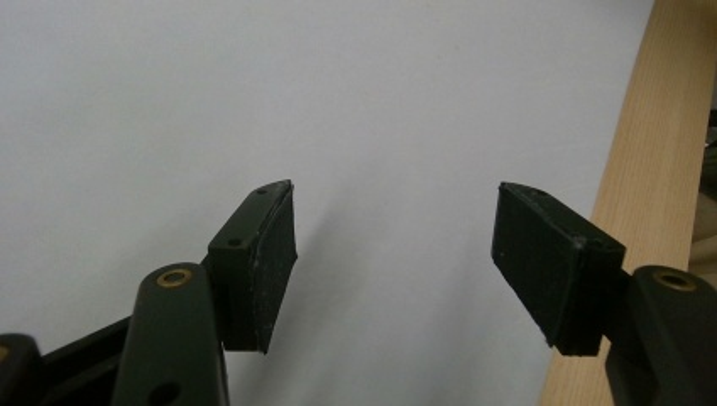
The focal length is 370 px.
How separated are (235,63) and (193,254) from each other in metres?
0.086

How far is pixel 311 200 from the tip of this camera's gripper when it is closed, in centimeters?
4.7

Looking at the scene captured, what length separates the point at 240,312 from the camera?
7.1 cm

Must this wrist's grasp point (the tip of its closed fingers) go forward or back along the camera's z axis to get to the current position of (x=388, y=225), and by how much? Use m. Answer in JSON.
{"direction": "forward", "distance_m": 0.040}

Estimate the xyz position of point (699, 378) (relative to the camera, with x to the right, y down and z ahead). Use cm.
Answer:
(4.4, 2.3, 4.7)

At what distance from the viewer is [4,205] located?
4.93 inches

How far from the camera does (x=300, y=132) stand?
0.516 feet

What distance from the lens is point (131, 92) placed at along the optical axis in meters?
0.148

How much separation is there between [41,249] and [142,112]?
0.198ft

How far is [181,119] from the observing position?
148 mm

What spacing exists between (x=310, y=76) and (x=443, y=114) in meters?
0.065

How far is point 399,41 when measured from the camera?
7.29 inches

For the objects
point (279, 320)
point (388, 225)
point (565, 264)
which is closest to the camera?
point (565, 264)

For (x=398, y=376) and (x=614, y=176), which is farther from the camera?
(x=614, y=176)

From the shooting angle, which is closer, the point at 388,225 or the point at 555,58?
the point at 388,225

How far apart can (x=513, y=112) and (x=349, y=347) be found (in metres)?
0.138

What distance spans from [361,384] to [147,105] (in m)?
0.136

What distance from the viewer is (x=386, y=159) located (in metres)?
0.161

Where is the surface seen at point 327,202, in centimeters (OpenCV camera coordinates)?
(-1.3, 0.0, 15.0)

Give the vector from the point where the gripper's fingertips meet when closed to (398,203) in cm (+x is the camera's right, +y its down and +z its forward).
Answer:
(0.7, -0.2, 4.4)

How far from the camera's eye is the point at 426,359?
13.7cm

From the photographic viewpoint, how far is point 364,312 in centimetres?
13.8

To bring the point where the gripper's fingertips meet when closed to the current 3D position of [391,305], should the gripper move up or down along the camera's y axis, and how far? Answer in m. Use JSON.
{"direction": "down", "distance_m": 0.037}

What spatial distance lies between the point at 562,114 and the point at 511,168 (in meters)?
0.049

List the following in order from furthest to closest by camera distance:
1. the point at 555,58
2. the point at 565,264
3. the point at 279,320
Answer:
the point at 555,58 → the point at 279,320 → the point at 565,264

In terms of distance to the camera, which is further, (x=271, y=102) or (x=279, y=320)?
(x=271, y=102)

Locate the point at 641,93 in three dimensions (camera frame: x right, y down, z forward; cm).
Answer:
(18.3, -7.1, 23.5)
